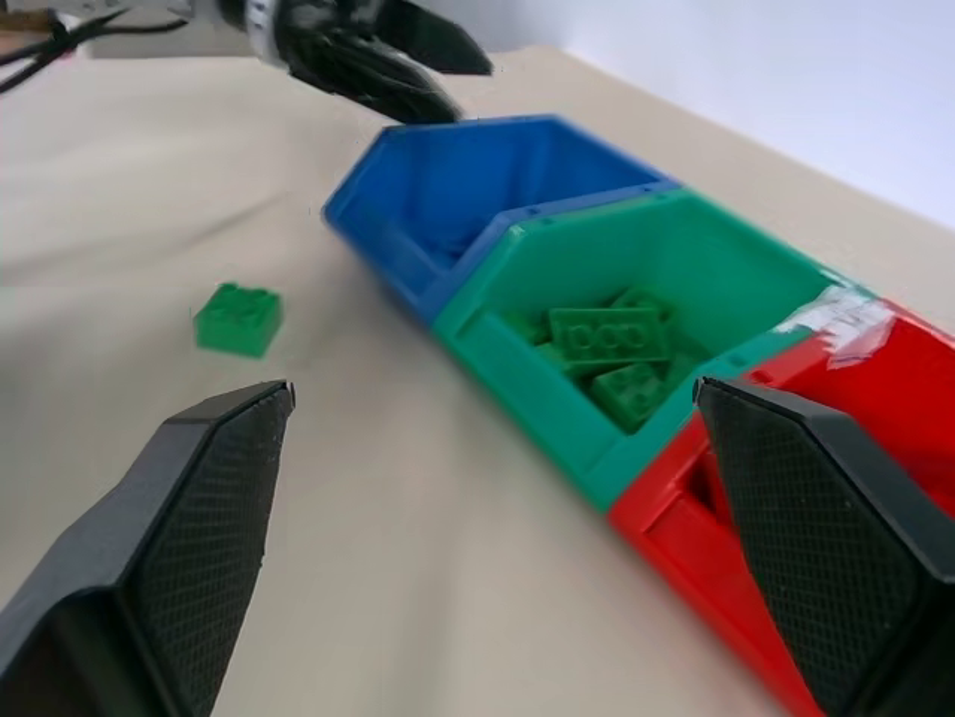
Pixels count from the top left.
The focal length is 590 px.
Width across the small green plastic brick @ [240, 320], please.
0.037 m
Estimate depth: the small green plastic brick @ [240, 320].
0.284 m
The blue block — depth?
0.374 m
